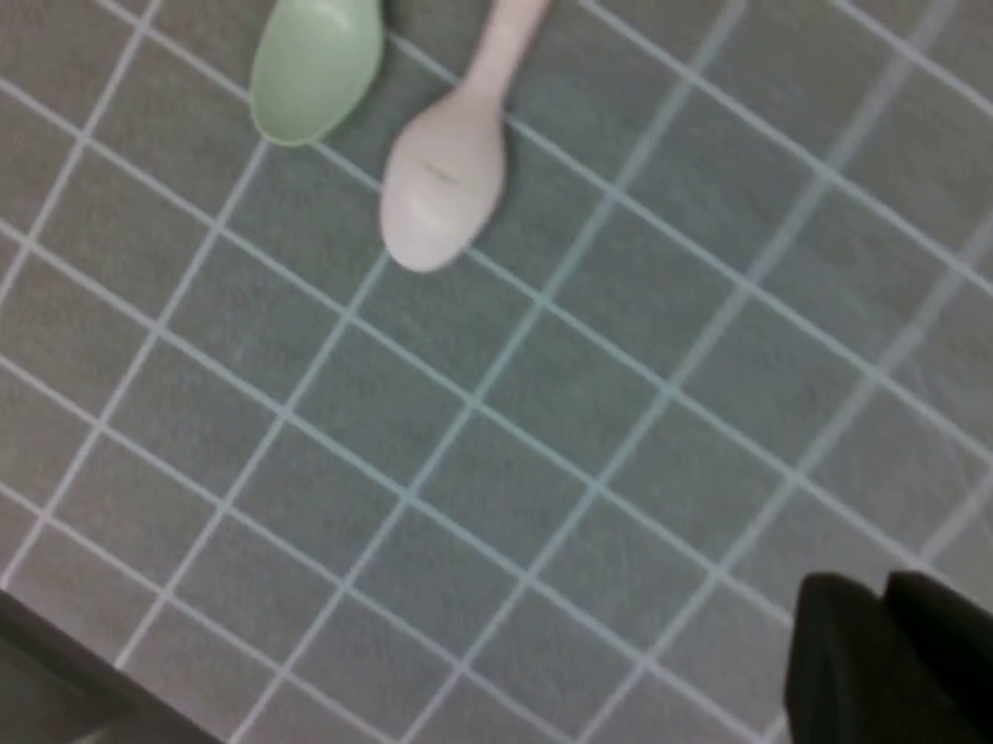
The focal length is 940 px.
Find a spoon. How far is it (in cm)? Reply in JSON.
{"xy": [318, 55], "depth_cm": 28.4}
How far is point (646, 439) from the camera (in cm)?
29.9
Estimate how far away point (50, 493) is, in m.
0.322
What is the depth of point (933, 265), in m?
0.281
